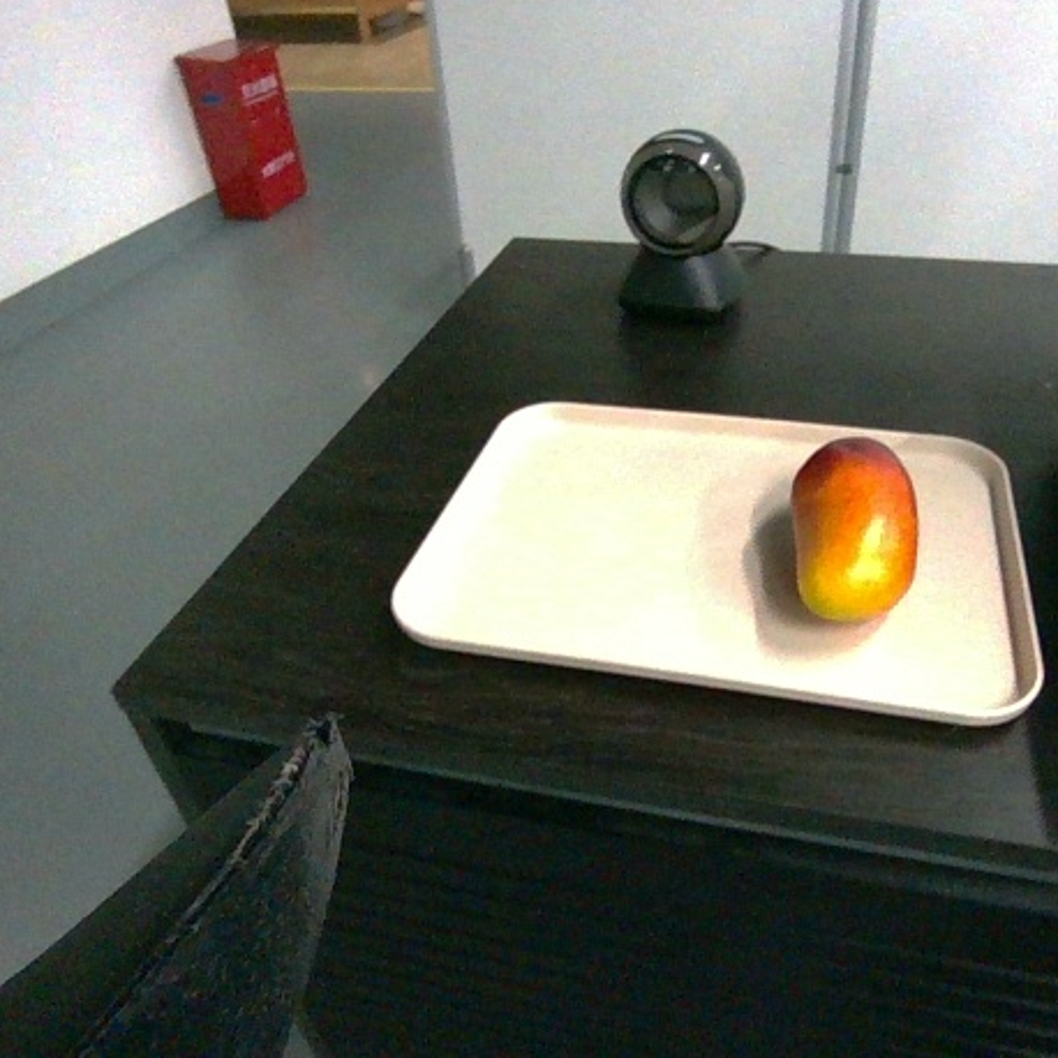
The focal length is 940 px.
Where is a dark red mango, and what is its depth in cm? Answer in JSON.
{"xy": [855, 530], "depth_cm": 42.3}
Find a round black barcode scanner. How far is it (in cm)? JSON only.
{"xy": [682, 227], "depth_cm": 69.9}
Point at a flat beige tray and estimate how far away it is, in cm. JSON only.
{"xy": [613, 550], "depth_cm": 49.7}
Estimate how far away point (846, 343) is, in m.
0.69
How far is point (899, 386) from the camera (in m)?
0.63
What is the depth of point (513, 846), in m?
0.41
